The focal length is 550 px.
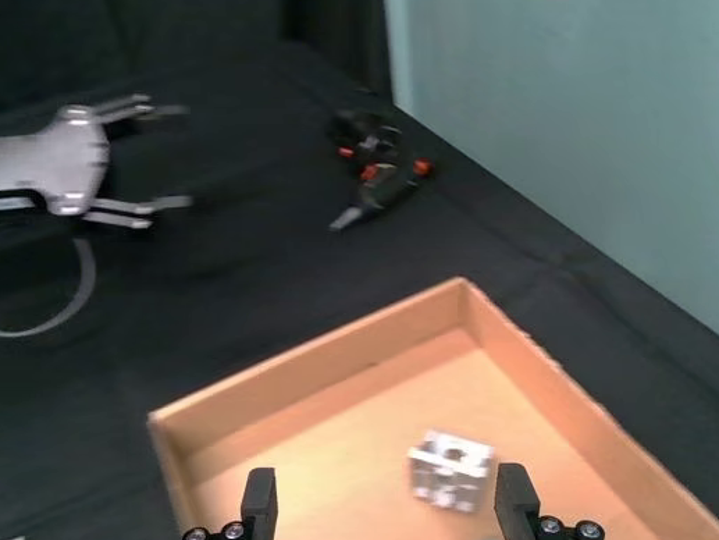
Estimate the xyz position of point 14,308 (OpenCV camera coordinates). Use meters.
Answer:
(-0.266, 0.029, 0.411)

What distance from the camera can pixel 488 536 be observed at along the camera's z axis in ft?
0.89

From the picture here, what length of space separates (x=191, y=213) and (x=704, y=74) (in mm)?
533

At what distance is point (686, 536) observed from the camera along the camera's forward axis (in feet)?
0.82

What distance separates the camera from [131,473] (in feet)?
1.00

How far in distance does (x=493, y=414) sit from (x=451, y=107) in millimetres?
782

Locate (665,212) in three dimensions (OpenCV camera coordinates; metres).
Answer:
(0.373, -0.070, 0.677)

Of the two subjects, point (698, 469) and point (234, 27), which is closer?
point (698, 469)

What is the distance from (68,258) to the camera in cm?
45.1

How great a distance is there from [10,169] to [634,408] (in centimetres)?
39.9

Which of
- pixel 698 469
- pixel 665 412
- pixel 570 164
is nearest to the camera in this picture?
pixel 698 469

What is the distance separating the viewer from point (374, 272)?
421 millimetres

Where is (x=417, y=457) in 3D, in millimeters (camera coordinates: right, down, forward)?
(28, 89, 256)

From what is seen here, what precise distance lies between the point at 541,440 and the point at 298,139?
15.25 inches

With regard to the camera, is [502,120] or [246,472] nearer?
[246,472]

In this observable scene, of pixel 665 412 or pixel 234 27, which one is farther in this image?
pixel 234 27

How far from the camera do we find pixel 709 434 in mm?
305

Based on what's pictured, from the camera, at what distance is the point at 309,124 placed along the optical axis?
0.59m

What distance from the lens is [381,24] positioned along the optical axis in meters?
0.98

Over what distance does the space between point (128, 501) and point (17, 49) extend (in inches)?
26.41

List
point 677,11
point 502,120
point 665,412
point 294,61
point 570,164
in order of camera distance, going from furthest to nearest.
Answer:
point 502,120 → point 570,164 → point 294,61 → point 677,11 → point 665,412

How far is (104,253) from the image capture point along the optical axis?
451mm

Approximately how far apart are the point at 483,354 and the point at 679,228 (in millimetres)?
450
